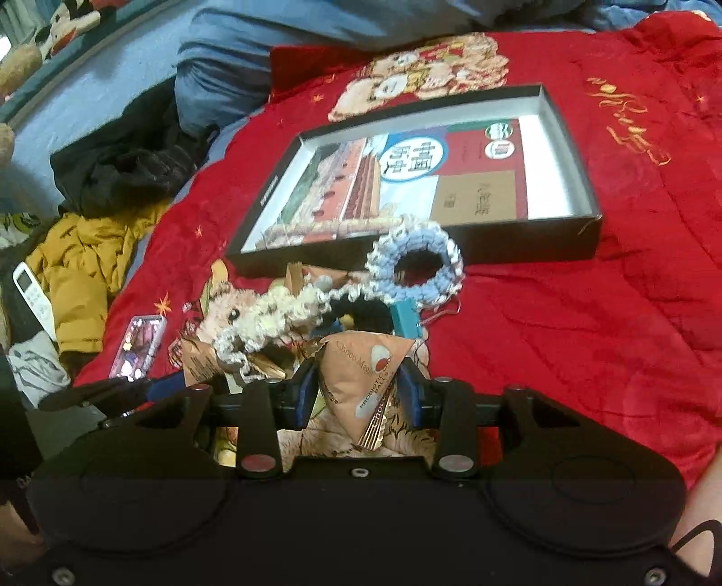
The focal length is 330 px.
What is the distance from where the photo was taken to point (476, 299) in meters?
0.223

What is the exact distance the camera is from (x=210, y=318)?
327 millimetres

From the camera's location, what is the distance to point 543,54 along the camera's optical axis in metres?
0.393

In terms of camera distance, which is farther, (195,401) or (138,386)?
(138,386)

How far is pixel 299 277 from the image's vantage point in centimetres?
25.0

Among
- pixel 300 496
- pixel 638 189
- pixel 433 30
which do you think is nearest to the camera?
pixel 300 496

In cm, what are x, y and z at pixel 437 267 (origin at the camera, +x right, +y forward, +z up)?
(5.5, 23.3, 1.1)

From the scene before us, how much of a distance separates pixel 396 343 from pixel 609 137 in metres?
0.318

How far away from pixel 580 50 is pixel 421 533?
0.646 m

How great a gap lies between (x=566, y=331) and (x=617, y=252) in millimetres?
74

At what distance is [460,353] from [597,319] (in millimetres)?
95

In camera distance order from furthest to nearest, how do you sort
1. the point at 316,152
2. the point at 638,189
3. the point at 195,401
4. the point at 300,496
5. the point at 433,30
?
the point at 433,30 → the point at 316,152 → the point at 638,189 → the point at 195,401 → the point at 300,496

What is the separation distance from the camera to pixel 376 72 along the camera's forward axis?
1.796 ft

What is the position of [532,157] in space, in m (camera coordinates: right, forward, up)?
(0.164, 0.272, 0.119)

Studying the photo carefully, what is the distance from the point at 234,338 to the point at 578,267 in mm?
240

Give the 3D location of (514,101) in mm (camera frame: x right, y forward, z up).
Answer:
(175, 308, 205)

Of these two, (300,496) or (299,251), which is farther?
(299,251)

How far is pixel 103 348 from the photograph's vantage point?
38.3 centimetres

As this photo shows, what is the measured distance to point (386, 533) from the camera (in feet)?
0.131

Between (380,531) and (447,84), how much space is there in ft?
1.711

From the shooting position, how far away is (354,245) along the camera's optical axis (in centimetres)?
25.5

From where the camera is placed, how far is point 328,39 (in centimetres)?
55.6
